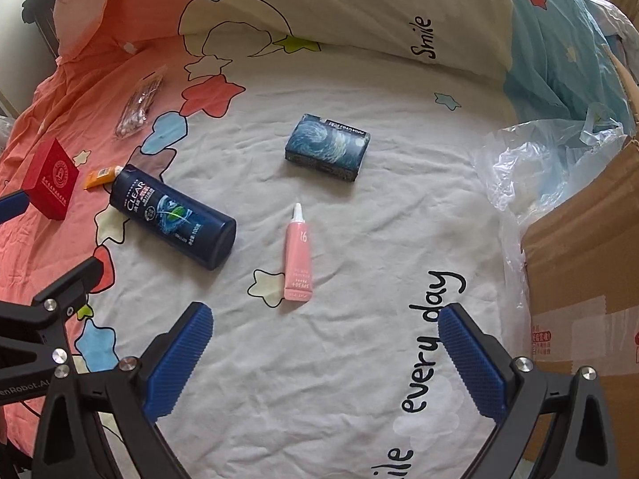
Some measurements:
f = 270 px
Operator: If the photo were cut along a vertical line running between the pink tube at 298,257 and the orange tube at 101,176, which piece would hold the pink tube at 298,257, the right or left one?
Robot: right
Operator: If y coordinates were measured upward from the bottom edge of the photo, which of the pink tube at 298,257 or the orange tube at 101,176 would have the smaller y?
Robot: the pink tube
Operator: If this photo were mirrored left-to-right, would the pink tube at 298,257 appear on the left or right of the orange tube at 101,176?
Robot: left
